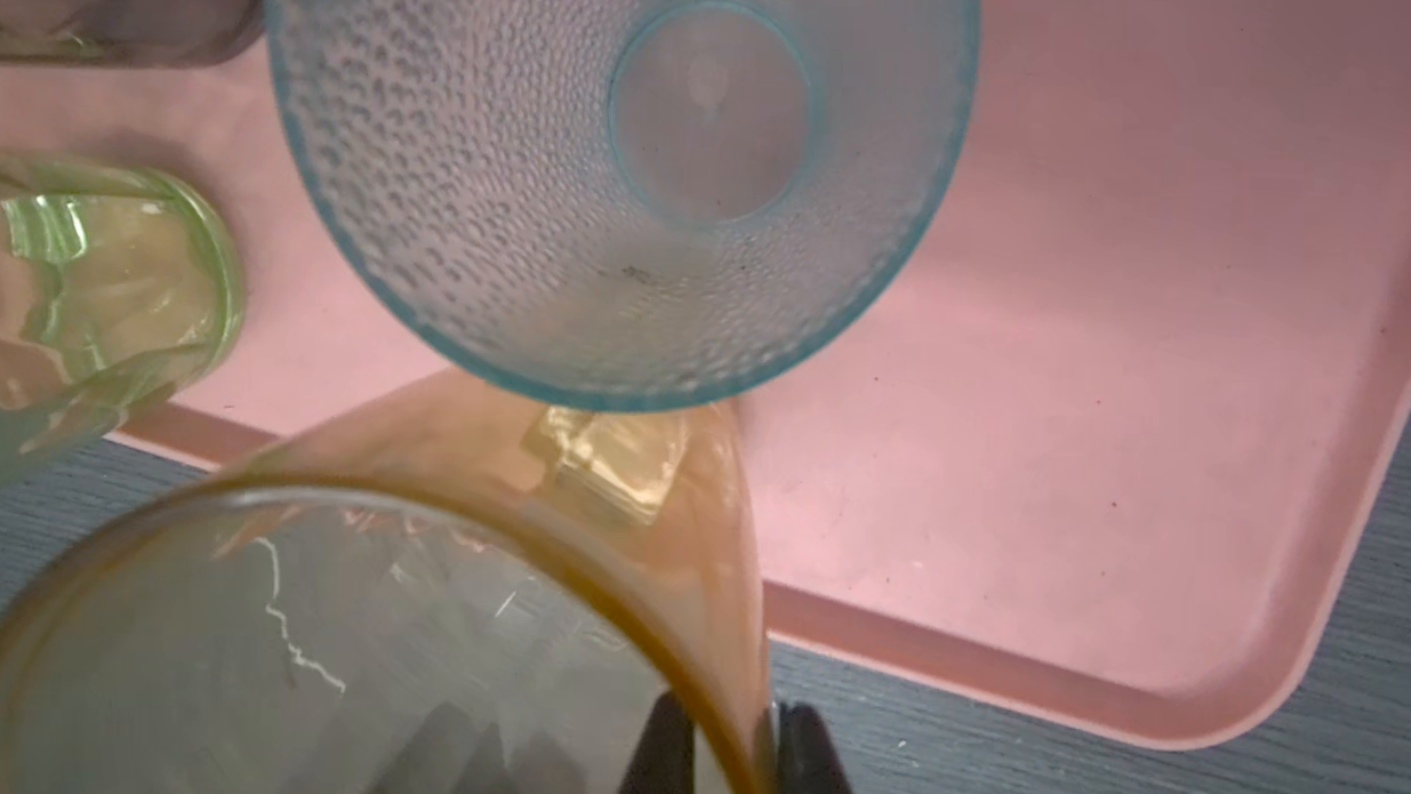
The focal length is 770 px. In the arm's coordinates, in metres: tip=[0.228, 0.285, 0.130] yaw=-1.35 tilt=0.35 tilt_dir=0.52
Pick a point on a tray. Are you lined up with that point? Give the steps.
Tray: at (1240, 207)
Where the gripper would land: (787, 443)
Gap right in the picture ~ 0.114 m
Gap up in the picture ~ 0.060 m
Picture right, in the arm's axes = (cos(yaw), sin(yaw)) = (cos(-1.35), sin(-1.35)) = (0.219, -0.976)
Picture up, in the arm's axes = (-sin(yaw), cos(yaw)) = (0.976, 0.219)
Move = gap right * picture right + gap up * picture up = 0.114 * (0.219, -0.976) + 0.060 * (0.976, 0.219) = (0.084, -0.098) m
Target = tip + move = (0.228, 0.285) + (0.084, -0.098) = (0.312, 0.187) m
Length of the move = sqrt(0.084**2 + (-0.098)**2) = 0.129 m
Lined up (within 0.02 m)? 0.129 >= 0.02, so no
